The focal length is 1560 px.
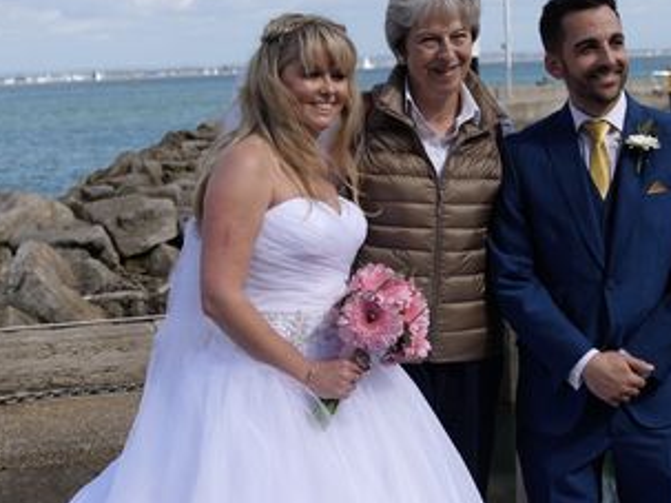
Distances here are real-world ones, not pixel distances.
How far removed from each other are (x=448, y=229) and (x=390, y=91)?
14.2 inches

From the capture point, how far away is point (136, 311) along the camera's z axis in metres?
11.5

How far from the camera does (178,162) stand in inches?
980

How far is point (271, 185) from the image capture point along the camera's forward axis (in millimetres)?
3482

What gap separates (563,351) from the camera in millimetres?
3609

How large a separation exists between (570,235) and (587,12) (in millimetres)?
525

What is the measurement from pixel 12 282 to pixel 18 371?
3.76 m

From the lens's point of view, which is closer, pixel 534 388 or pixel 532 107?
pixel 534 388

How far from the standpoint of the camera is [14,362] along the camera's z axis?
6542 millimetres

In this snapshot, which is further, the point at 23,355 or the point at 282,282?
the point at 23,355

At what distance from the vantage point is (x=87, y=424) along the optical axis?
19.4 ft

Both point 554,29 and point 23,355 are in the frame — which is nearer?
point 554,29

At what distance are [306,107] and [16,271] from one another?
7.27 metres

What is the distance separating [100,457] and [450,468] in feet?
7.27

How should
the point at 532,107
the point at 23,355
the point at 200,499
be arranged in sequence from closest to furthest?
the point at 200,499 < the point at 23,355 < the point at 532,107

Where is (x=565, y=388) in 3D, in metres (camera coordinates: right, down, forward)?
(0.55, 0.33, 3.71)

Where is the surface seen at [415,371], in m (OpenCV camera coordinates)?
(0.20, 0.30, 3.91)

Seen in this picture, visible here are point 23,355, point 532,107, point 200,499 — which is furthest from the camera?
point 532,107

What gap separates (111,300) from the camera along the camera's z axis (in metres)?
11.3

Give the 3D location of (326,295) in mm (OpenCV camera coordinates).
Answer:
(-20, 103, 3628)

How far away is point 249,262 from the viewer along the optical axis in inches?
138

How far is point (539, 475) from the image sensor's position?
3805mm

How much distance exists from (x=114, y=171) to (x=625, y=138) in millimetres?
21285
